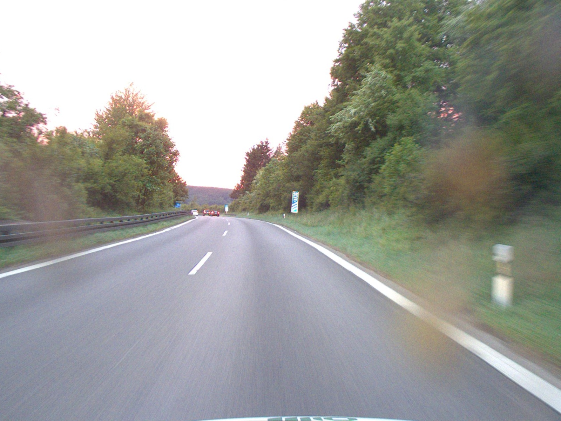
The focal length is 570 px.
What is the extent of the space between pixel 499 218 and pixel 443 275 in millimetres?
5825

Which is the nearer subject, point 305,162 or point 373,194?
point 373,194

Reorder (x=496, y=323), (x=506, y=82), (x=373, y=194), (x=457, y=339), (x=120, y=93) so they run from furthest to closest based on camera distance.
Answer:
1. (x=120, y=93)
2. (x=373, y=194)
3. (x=506, y=82)
4. (x=496, y=323)
5. (x=457, y=339)

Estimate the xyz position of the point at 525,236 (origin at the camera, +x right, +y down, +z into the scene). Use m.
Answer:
(4.95, 0.51, 11.45)

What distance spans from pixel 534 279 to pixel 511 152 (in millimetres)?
7294

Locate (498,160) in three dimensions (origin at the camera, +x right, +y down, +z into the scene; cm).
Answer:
(556, -122, 1440)

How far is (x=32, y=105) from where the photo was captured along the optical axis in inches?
1445

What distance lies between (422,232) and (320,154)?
45.5 meters

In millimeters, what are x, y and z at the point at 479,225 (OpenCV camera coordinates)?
(5417, 391, 15371)

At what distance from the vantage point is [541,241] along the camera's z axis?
1181 cm

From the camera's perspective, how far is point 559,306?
7.09 meters

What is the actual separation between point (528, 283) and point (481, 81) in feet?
39.2

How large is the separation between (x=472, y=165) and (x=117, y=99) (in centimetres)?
6473

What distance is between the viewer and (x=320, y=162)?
59852 millimetres

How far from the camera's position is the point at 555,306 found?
7.76m

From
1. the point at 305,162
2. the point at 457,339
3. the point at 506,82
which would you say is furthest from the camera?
the point at 305,162

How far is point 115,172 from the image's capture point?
3961cm

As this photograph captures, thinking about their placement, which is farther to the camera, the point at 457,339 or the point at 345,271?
the point at 345,271

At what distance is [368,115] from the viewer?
37.7 m

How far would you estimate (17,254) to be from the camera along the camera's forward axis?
14.8m

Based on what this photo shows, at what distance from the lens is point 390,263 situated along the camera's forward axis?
13.3 metres

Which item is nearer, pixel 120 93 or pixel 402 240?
pixel 402 240

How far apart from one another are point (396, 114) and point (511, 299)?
28.0 meters
